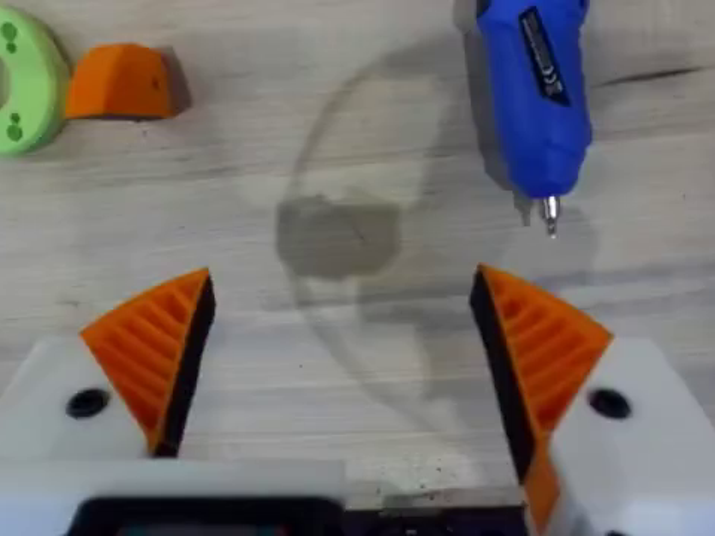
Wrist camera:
Give me the range from the camera to the point at (x=215, y=228).
1) 10 centimetres 2) 35 centimetres 3) 19 centimetres 4) 64 centimetres
2
Compute the depth of the blue screwdriver at (x=536, y=90) in camera coordinates.
1) 15 centimetres 2) 97 centimetres 3) 52 centimetres 4) 28 centimetres
4
From the camera's point of view, is the point at (x=359, y=66) more than 18 centimetres away?
1) No 2) Yes
2
Straight-line distance, the blue screwdriver at (x=536, y=90) to the point at (x=236, y=264)?
1) 7 centimetres 2) 12 centimetres 3) 4 centimetres 4) 20 centimetres
4
How far from the camera would you say the point at (x=189, y=197) is?
1) 72 centimetres 2) 34 centimetres
2
From this vantage point, how far off is the point at (x=236, y=264)?
1) 35 centimetres 2) 25 centimetres
1
At what distance from the camera does the point at (x=483, y=416) appear?
1) 37 centimetres 2) 56 centimetres 3) 24 centimetres
1
Compute the depth of the point at (x=170, y=96) in camera coordinates.
1) 16 centimetres 2) 33 centimetres
2
